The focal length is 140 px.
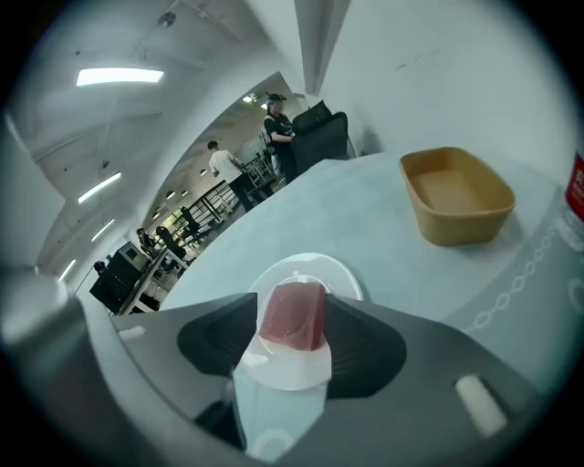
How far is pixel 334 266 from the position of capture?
15.3cm

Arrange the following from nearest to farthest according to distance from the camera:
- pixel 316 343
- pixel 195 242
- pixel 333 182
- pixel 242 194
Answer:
1. pixel 316 343
2. pixel 333 182
3. pixel 242 194
4. pixel 195 242

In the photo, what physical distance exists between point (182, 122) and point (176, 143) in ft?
2.02

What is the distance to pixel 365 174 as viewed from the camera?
29.3 cm

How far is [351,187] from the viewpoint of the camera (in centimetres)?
28.0

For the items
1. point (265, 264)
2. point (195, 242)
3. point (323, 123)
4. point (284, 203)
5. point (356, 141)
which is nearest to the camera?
point (265, 264)

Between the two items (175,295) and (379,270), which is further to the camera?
(175,295)

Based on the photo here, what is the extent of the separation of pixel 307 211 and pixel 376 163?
22.8 cm

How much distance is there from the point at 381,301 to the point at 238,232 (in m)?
0.42

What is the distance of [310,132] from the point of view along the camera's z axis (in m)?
0.95

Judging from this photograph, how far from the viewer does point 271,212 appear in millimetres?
406

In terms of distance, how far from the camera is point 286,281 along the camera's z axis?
177 millimetres

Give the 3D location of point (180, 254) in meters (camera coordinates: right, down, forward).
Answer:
(-2.643, 0.568, 2.706)

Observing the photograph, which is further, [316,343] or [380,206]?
[380,206]

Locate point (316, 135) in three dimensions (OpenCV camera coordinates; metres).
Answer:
(0.182, -0.726, 0.917)

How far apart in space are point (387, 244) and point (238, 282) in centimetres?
24.6

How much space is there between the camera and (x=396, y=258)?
0.416 feet

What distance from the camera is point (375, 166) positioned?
0.982ft

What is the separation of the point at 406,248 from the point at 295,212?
0.24 meters

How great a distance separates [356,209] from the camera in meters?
0.22

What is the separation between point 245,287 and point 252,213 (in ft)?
1.08

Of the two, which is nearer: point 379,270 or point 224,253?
point 379,270

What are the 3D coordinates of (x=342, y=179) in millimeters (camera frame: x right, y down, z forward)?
(130, -134, 332)
